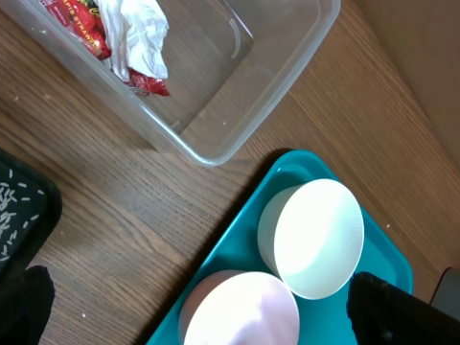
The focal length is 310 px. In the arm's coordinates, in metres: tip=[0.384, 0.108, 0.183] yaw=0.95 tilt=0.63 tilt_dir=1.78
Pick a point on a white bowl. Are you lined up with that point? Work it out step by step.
White bowl: pixel (240, 310)
Going straight down, the gripper lands at: (102, 210)
Error right in the picture ≈ 0.127 m
Error up in the picture ≈ -0.104 m
Picture right, in the arm's axes = (cos(yaw), sin(yaw)) = (cos(0.95), sin(0.95)) = (0.582, 0.813)
Picture up, in the arm's axes = (-sin(yaw), cos(yaw)) = (-0.813, 0.582)
Move = error right · picture right + error up · picture up = 0.127 · (0.582, 0.813) + (-0.104) · (-0.813, 0.582) = (0.158, 0.043) m
New position = tip + move = (0.384, 0.108) + (0.158, 0.043) = (0.542, 0.151) m
Distance to move = √(0.158² + 0.043²) = 0.164 m
Lined up (within 0.02 m)? 0.164 ≥ 0.02, so no
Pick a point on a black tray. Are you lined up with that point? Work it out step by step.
Black tray: pixel (1, 164)
Going straight down, the gripper lands at: (102, 210)
Error right in the picture ≈ -0.073 m
Error up in the picture ≈ 0.037 m
Picture right, in the arm's axes = (cos(yaw), sin(yaw)) = (cos(0.95), sin(0.95)) = (0.582, 0.813)
Picture up, in the arm's axes = (-sin(yaw), cos(yaw)) = (-0.813, 0.582)
Move = error right · picture right + error up · picture up = -0.073 · (0.582, 0.813) + 0.037 · (-0.813, 0.582) = (-0.073, -0.038) m
New position = tip + move = (0.384, 0.108) + (-0.073, -0.038) = (0.311, 0.070) m
Distance to move = √((-0.073)² + (-0.038)²) = 0.082 m
Lined up (within 0.02 m)? 0.082 ≥ 0.02, so no
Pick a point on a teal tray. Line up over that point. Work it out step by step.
Teal tray: pixel (299, 167)
Going straight down, the gripper lands at: (102, 210)
Error right in the picture ≈ 0.211 m
Error up in the picture ≈ 0.039 m
Picture right, in the arm's axes = (cos(yaw), sin(yaw)) = (cos(0.95), sin(0.95)) = (0.582, 0.813)
Picture up, in the arm's axes = (-sin(yaw), cos(yaw)) = (-0.813, 0.582)
Move = error right · picture right + error up · picture up = 0.211 · (0.582, 0.813) + 0.039 · (-0.813, 0.582) = (0.091, 0.194) m
New position = tip + move = (0.384, 0.108) + (0.091, 0.194) = (0.475, 0.302) m
Distance to move = √(0.091² + 0.194²) = 0.214 m
Lined up to begin with (within 0.02 m)? 0.214 ≥ 0.02, so no
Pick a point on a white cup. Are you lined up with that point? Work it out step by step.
White cup: pixel (311, 221)
Going straight down, the gripper lands at: (102, 210)
Error right in the picture ≈ 0.219 m
Error up in the picture ≈ -0.021 m
Picture right, in the arm's axes = (cos(yaw), sin(yaw)) = (cos(0.95), sin(0.95)) = (0.582, 0.813)
Picture up, in the arm's axes = (-sin(yaw), cos(yaw)) = (-0.813, 0.582)
Move = error right · picture right + error up · picture up = 0.219 · (0.582, 0.813) + (-0.021) · (-0.813, 0.582) = (0.145, 0.166) m
New position = tip + move = (0.384, 0.108) + (0.145, 0.166) = (0.529, 0.274) m
Distance to move = √(0.145² + 0.166²) = 0.220 m
Lined up (within 0.02 m)? 0.220 ≥ 0.02, so no
